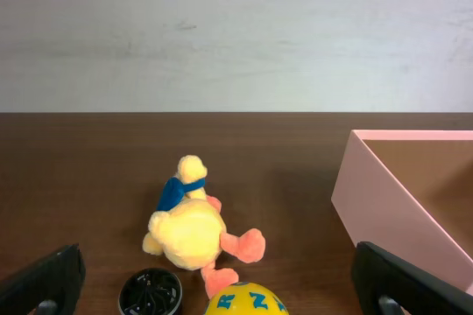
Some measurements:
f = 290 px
> For alignment with the plush, would you move the gripper left or right?
Left, I think.
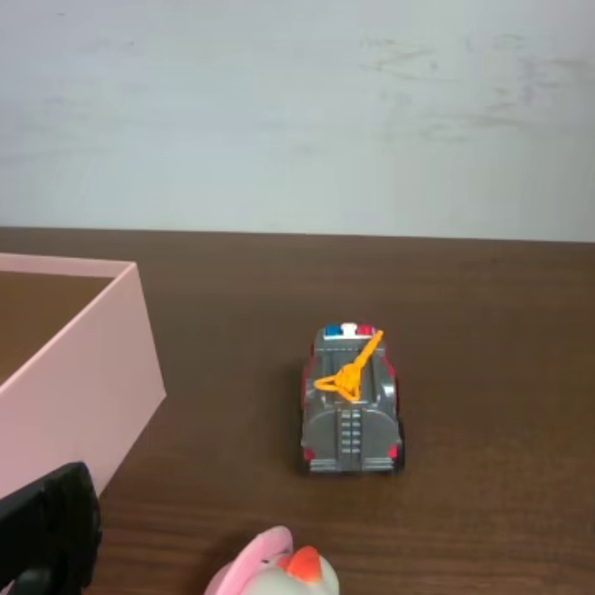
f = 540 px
> For alignment with the box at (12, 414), would you move the gripper left or right?
Left, I think.
